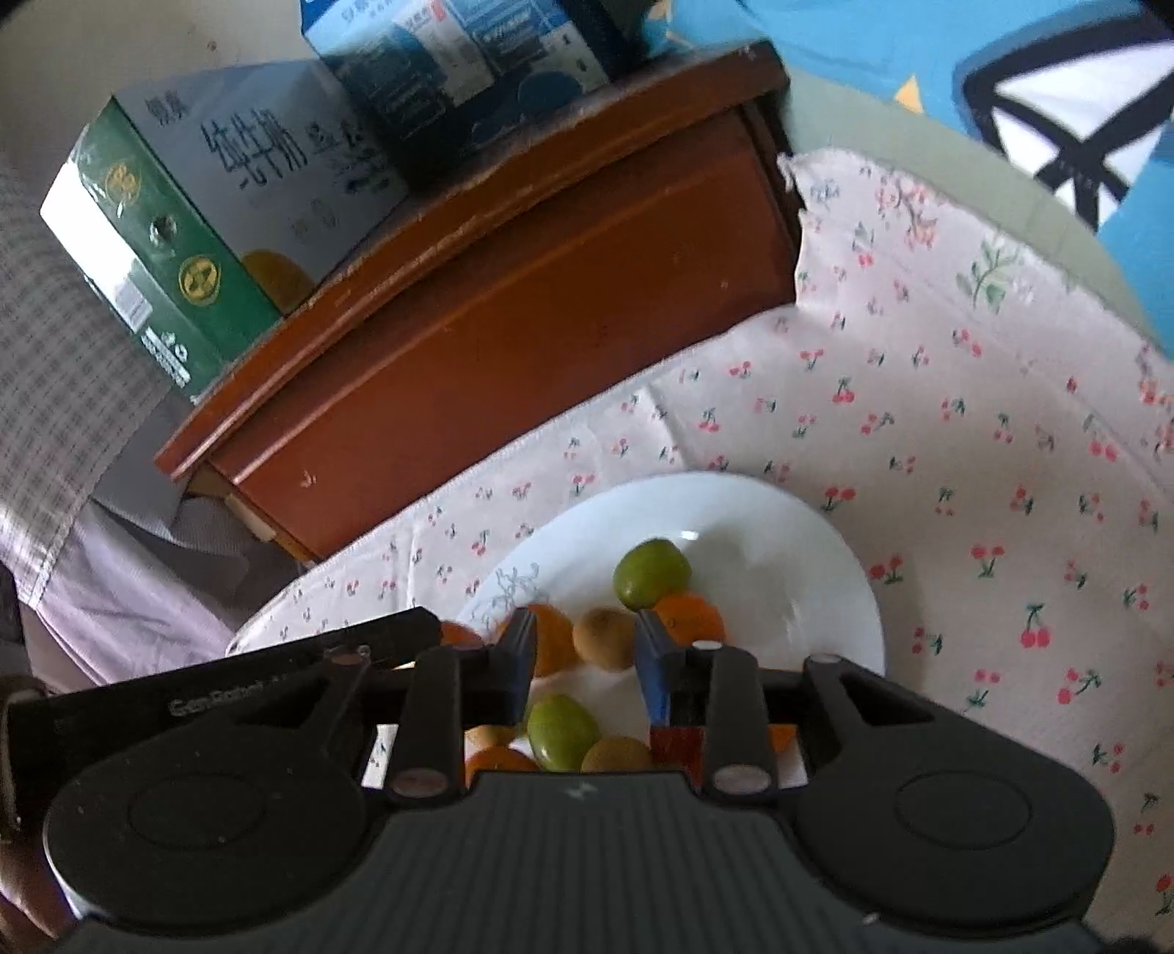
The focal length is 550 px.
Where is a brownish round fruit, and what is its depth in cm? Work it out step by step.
Position in the image: (605, 634)
Edge pixels: (603, 607), (603, 669)
Size in the image = 669 - 607 = 62 px
Physical size ≈ 2.5 cm
Depth = focal length · physical size / size in the image = 550 · 2.5 / 62 = 22.2 cm
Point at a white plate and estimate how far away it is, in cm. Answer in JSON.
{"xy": [784, 581], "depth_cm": 20.7}
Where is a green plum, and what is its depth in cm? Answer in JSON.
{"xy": [560, 730], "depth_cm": 19.3}
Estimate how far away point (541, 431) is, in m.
0.364
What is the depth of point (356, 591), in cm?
37.2
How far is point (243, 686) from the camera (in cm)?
10.8
